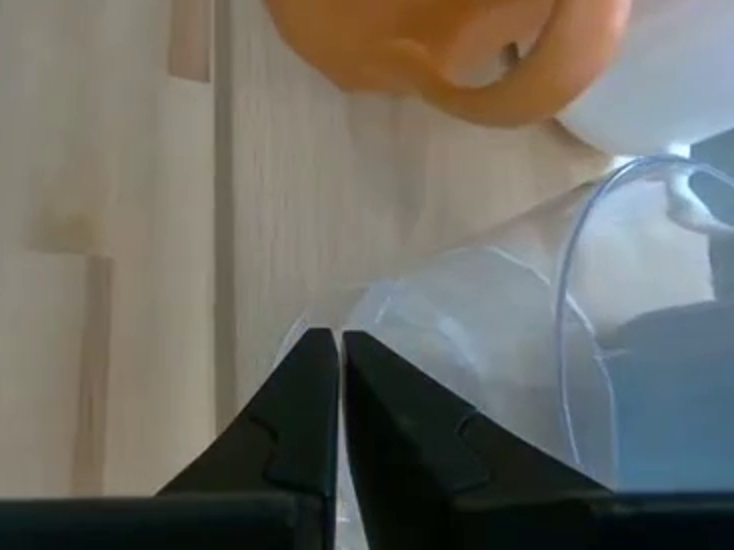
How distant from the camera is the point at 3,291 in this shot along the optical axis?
0.808 feet

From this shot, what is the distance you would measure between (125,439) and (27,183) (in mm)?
116

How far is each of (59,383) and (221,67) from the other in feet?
0.52

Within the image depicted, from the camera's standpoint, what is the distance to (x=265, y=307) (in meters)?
0.15

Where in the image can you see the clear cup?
[595,359]

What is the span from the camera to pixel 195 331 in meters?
0.29

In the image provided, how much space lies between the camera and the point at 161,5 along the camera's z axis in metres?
0.32

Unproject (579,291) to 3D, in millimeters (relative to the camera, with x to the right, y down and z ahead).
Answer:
(67, 5, 217)

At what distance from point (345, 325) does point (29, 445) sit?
0.516 ft

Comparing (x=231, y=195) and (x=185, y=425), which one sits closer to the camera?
(x=231, y=195)

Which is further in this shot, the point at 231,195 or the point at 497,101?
the point at 231,195

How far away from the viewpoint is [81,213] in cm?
27.1

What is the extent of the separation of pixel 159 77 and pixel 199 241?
3.33 inches

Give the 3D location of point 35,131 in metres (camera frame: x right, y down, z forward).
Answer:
(-0.145, -0.063, 0.266)

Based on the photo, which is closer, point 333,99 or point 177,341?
point 333,99

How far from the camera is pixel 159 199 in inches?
11.53

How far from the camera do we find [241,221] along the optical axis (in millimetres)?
152

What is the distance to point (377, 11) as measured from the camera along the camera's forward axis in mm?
148
